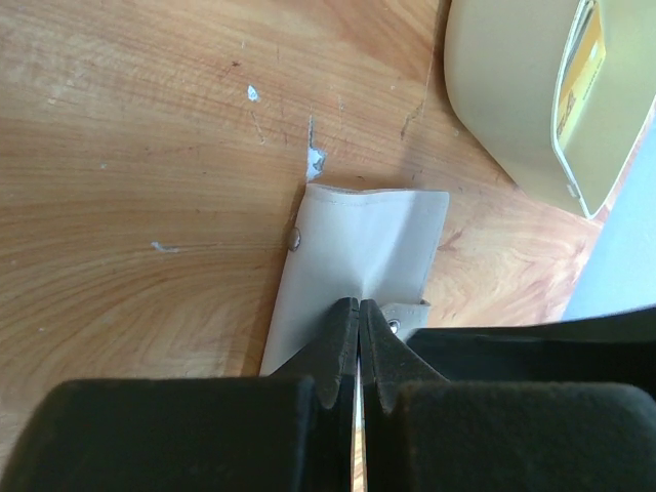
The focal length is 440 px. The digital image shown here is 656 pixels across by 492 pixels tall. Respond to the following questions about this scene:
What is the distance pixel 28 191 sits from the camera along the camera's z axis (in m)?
0.078

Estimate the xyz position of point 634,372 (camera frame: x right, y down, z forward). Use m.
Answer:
(0.091, 0.038, 0.123)

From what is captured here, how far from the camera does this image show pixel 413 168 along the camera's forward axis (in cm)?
16.5

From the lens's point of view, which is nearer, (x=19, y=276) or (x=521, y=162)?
(x=19, y=276)

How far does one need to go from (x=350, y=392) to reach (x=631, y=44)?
26.1 cm

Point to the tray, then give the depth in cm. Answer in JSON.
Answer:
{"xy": [503, 103], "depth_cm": 13.4}

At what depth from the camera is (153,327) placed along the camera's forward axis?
108mm

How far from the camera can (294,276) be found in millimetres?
130

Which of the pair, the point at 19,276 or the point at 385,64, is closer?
the point at 19,276

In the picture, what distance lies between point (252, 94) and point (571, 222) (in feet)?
1.361

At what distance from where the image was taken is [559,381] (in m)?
0.136

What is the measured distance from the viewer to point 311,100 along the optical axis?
0.379 ft

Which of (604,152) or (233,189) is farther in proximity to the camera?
(604,152)

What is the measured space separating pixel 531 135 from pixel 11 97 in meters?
0.133

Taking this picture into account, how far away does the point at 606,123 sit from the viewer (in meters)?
0.260

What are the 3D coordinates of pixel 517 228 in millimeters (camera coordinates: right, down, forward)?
(128, -12, 291)

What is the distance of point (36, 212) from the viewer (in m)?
0.080

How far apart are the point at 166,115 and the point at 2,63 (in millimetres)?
27
